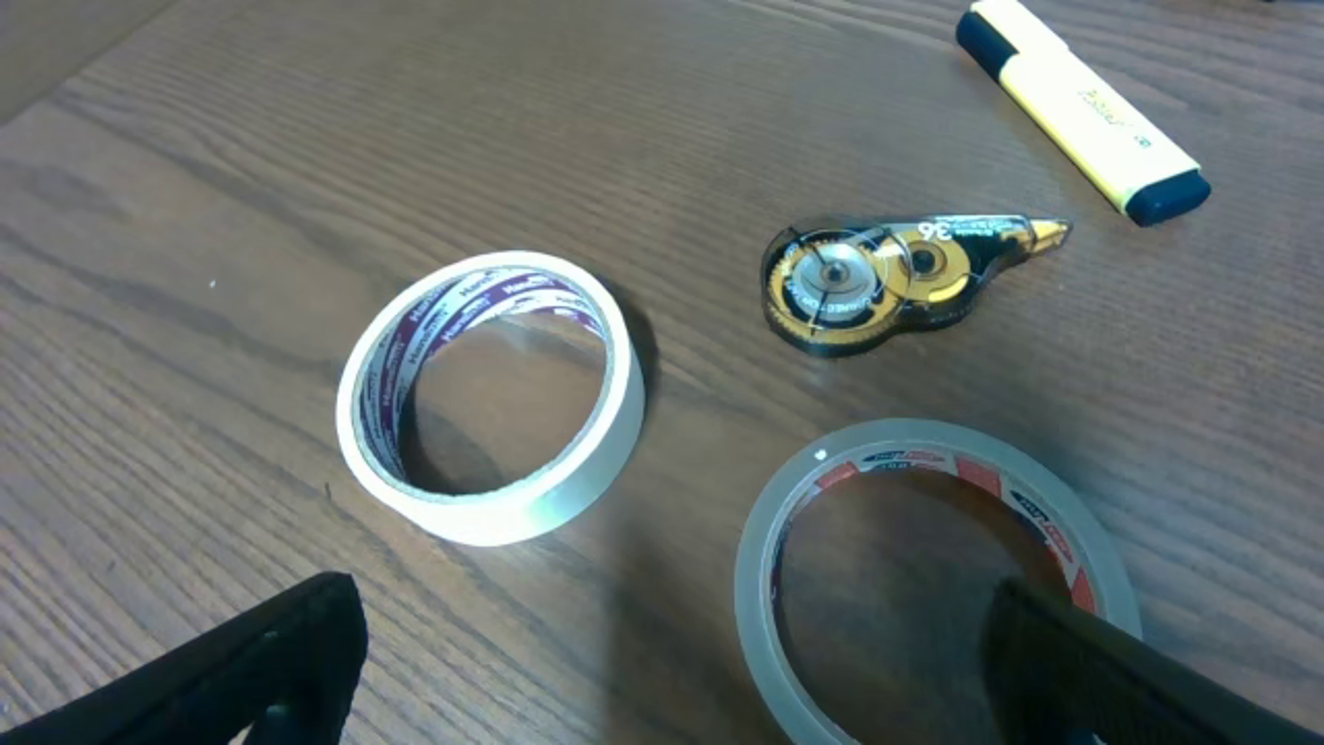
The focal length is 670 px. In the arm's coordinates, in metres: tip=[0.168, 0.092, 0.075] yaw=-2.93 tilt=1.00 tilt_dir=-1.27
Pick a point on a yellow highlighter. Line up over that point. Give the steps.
Yellow highlighter: at (1132, 162)
Going straight down, the gripper lands at: (710, 683)
Gap right in the picture ≈ 0.144 m
Gap up in the picture ≈ 0.152 m
Picture right, in the arm's axes = (cos(yaw), sin(yaw)) = (cos(-2.93), sin(-2.93)) = (-0.978, -0.210)
Picture up, in the arm's axes = (-sin(yaw), cos(yaw)) = (0.210, -0.978)
Move = gap right × picture right + gap up × picture up = 0.144 × (-0.978, -0.210) + 0.152 × (0.210, -0.978) = (-0.109, -0.179) m
New position = tip + move = (0.168, 0.092) + (-0.109, -0.179) = (0.059, -0.087) m
Distance to move = √((-0.109)² + (-0.179)²) = 0.210 m
Lined up to begin with (within 0.02 m)? 0.210 ≥ 0.02, so no
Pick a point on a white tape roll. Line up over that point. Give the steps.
White tape roll: at (507, 282)
Going straight down, the gripper lands at: (710, 683)
Gap right in the picture ≈ -0.064 m
Gap up in the picture ≈ 0.122 m
Picture right, in the arm's axes = (cos(yaw), sin(yaw)) = (cos(-2.93), sin(-2.93)) = (-0.978, -0.210)
Picture up, in the arm's axes = (-sin(yaw), cos(yaw)) = (0.210, -0.978)
Move = gap right × picture right + gap up × picture up = -0.064 × (-0.978, -0.210) + 0.122 × (0.210, -0.978) = (0.088, -0.106) m
New position = tip + move = (0.168, 0.092) + (0.088, -0.106) = (0.256, -0.014) m
Distance to move = √(0.088² + (-0.106)²) = 0.138 m
Lined up to begin with (within 0.02 m)? 0.138 ≥ 0.02, so no
